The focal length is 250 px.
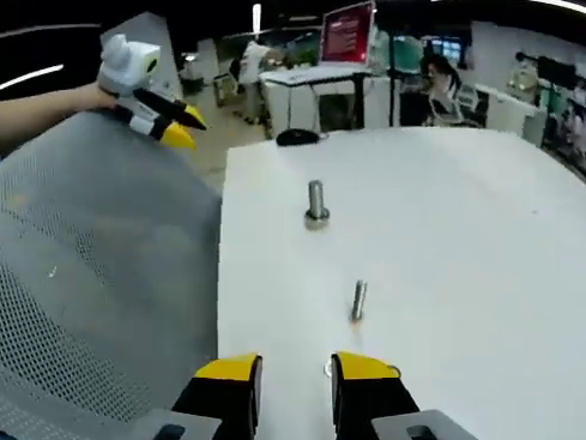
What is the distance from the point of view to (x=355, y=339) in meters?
0.220

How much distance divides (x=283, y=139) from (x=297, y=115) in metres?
1.738

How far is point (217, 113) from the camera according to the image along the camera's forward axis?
4.606 meters

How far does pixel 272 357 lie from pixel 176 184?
0.289 m

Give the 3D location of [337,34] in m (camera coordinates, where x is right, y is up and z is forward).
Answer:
(0.167, 0.689, 0.739)

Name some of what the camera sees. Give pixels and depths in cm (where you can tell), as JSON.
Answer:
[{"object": "stud", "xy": [316, 203], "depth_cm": 34.1}, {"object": "loose bolt", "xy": [358, 300], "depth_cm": 21.8}, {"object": "washer", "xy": [328, 368]}, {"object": "table", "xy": [459, 267], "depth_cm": 27.2}]

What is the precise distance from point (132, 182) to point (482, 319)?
453 mm

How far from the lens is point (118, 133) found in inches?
10.58

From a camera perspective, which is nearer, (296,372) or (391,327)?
(296,372)

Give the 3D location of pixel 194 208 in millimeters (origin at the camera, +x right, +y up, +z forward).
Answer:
(-158, 21, 387)

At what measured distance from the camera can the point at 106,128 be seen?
0.250 m

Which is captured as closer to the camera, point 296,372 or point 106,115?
point 296,372

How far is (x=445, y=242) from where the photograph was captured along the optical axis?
0.310m

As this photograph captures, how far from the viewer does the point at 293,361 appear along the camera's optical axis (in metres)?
0.208

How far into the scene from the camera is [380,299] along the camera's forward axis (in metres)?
0.254

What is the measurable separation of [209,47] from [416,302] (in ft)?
19.150

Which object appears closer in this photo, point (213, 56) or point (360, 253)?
point (360, 253)

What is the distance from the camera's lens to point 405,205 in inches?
15.21
